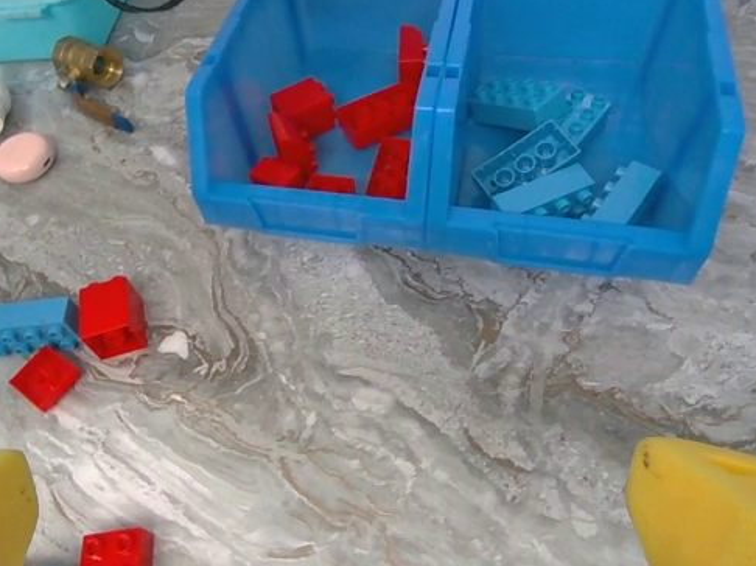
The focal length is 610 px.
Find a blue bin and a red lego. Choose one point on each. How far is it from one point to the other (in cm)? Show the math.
Blue bin: pixel (324, 20), depth ≈ 52.7 cm
Red lego: pixel (112, 311), depth ≈ 37.9 cm
Gap across the image ≈ 27.1 cm
Depth gap = 52.7 − 37.9 = 14.8 cm
Total distance = √(gap across the image² + depth gap²) = √(27.1² + 14.8²) = 30.9 cm
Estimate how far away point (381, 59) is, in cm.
53.0
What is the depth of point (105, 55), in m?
0.55
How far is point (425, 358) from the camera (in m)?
0.37
